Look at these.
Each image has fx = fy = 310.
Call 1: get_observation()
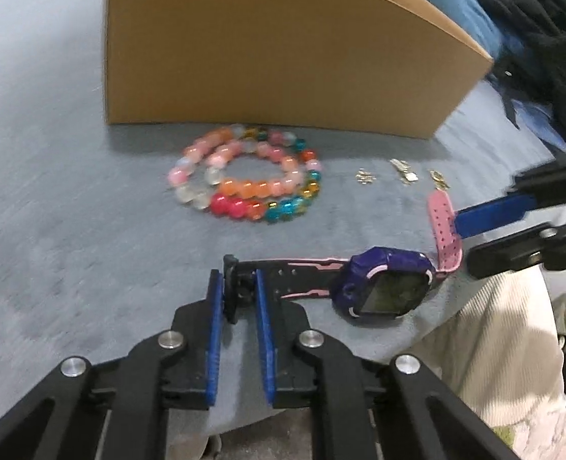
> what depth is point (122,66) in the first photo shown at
5.0 in
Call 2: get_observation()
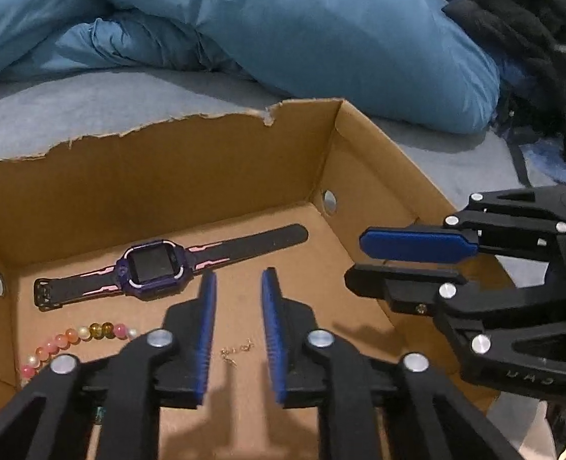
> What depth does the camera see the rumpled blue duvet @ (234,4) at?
11.2 in
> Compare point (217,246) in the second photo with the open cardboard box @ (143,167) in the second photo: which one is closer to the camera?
the open cardboard box @ (143,167) in the second photo
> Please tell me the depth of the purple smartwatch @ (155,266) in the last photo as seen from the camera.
8.4 in
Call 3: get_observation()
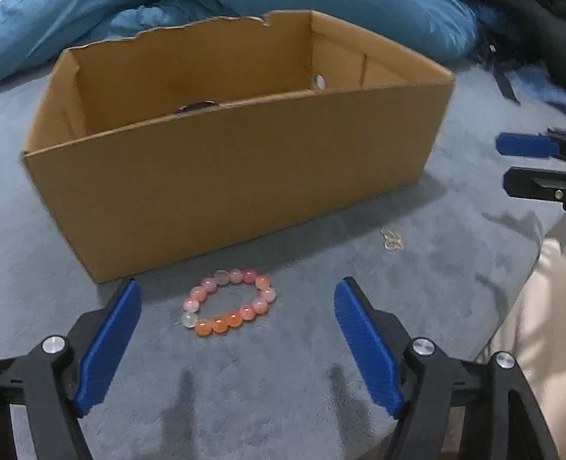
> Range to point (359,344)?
3.7 in
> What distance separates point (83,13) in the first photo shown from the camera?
8.1 in
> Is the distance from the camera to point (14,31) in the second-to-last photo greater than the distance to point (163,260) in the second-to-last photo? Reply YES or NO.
YES
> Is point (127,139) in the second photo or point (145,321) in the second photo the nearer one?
point (127,139) in the second photo
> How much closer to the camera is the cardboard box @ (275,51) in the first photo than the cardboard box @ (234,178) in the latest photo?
1.0 in
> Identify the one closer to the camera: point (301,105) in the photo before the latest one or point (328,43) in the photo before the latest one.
point (301,105) in the photo before the latest one
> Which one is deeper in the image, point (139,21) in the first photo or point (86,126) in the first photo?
point (86,126) in the first photo
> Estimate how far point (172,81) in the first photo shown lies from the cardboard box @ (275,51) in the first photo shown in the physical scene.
2.3 in
